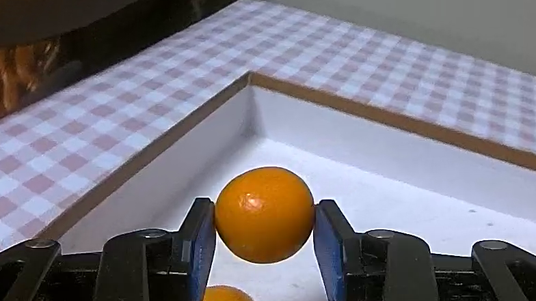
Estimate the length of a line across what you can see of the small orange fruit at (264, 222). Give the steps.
True size ≈ 2.8 cm
Endpoints: (264, 167), (264, 263)
Apparent size = 263 - 167 = 96 px
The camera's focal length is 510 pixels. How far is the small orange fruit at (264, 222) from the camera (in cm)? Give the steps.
Depth = focal length * true size / apparent size = 510 * 2.8 / 96 = 14.9 cm
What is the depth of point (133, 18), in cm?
54.2
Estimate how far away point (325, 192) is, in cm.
29.5
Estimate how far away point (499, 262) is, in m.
0.086
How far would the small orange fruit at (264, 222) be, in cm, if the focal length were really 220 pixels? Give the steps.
Depth = focal length * true size / apparent size = 220 * 2.8 / 96 = 6.4 cm
